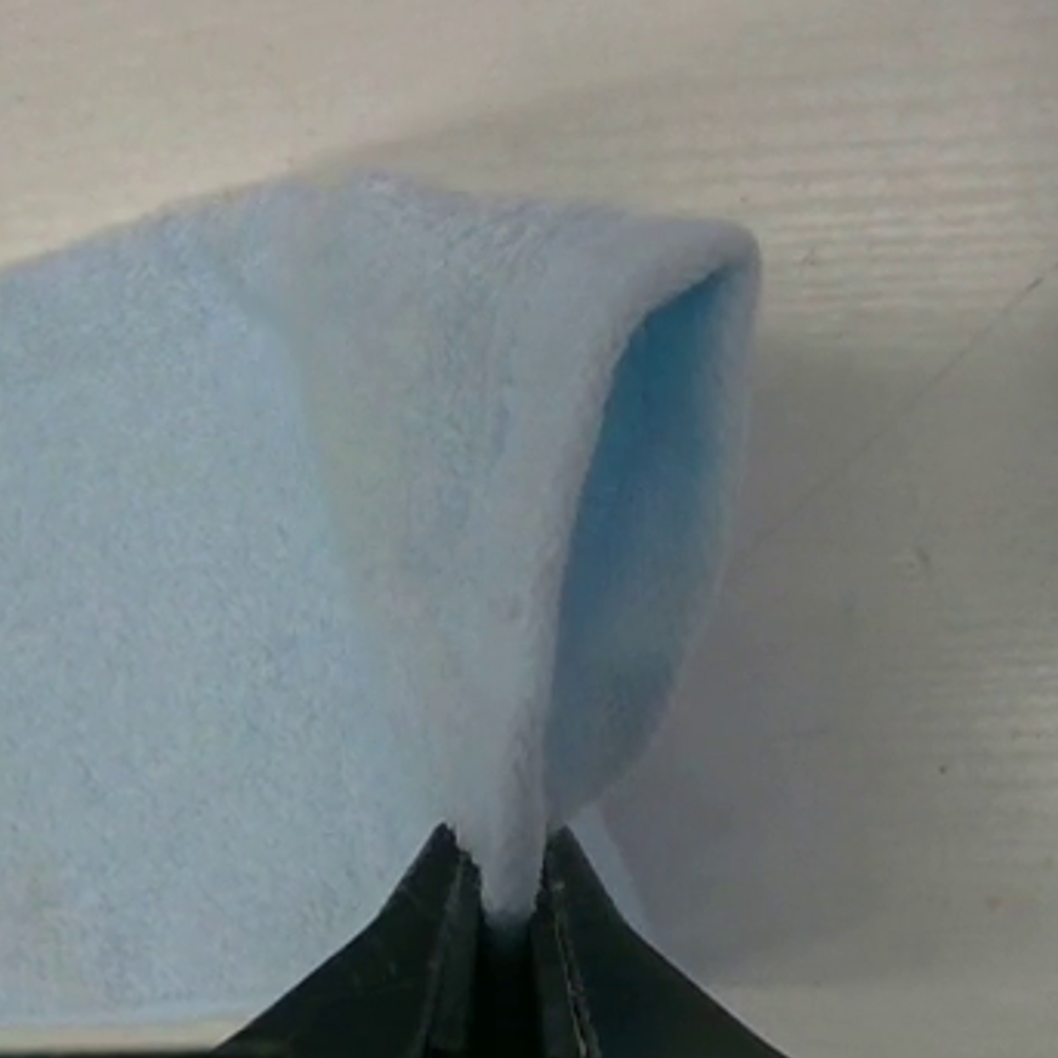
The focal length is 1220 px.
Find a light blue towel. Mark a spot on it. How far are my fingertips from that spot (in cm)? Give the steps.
Where the fingertips would meet: at (507, 850), depth ≈ 14.9 cm
Light blue towel: at (23, 646), depth ≈ 27.4 cm
Forward = object depth − fingertip depth = 27.4 − 14.9 = 12.5 cm
Right of the fingertips ≈ -11.1 cm
Down from the fingertips ≈ -3.1 cm
Total distance = √(forward² + right² + down²) = √(12.5² + (-11.1)² + (-3.1)²) = 17.0 cm
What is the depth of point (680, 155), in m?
0.21
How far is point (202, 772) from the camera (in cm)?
27.1
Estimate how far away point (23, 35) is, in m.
0.24
